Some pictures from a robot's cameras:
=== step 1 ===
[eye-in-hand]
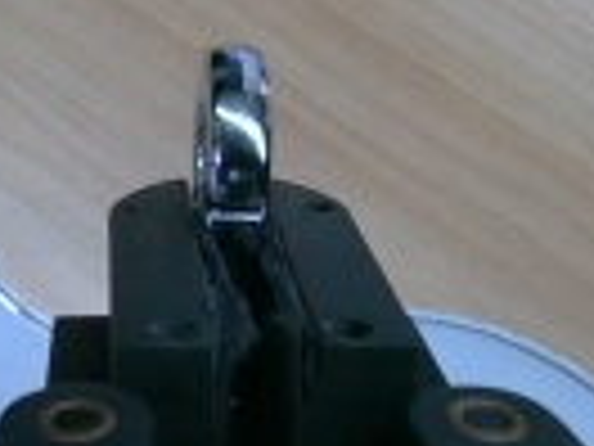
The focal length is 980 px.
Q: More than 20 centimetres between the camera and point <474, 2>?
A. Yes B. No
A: A.
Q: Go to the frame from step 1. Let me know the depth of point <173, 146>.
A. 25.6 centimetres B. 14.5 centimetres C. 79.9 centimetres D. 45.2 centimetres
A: A.
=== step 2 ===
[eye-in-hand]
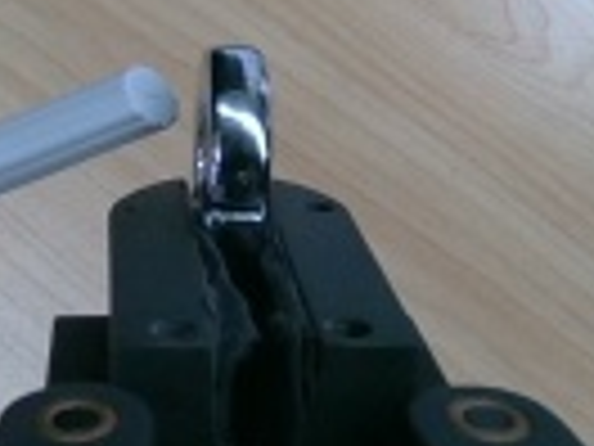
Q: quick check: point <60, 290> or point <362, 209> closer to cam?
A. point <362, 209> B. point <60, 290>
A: B.
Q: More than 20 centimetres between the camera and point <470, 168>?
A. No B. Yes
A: B.
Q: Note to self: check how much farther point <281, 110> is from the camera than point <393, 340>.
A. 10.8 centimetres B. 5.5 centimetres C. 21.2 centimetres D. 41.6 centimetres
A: C.
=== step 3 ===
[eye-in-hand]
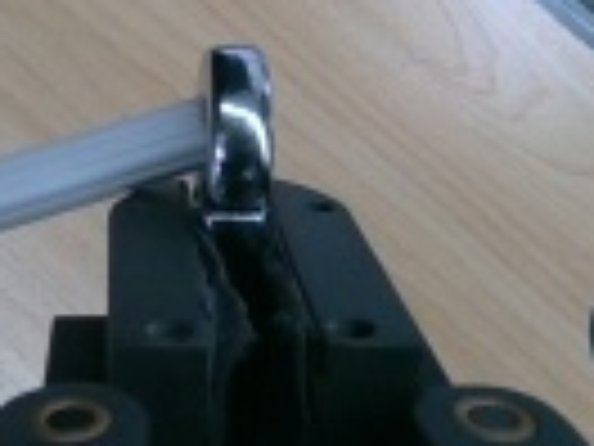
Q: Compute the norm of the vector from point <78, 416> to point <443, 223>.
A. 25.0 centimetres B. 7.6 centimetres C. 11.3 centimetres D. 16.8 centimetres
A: A.
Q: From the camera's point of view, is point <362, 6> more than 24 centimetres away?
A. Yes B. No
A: A.
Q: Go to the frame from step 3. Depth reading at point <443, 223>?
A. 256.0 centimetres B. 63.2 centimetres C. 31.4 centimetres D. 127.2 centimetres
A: C.
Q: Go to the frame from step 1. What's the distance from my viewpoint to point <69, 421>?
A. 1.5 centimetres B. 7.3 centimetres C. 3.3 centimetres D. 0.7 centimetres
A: B.
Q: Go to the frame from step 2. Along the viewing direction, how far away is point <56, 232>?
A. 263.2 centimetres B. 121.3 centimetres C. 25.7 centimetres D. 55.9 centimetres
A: C.
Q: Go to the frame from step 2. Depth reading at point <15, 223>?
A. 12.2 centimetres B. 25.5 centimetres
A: B.
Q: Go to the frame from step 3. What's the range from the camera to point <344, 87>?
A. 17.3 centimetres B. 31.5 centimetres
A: B.
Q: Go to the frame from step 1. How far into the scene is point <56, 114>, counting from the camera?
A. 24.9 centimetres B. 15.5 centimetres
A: A.
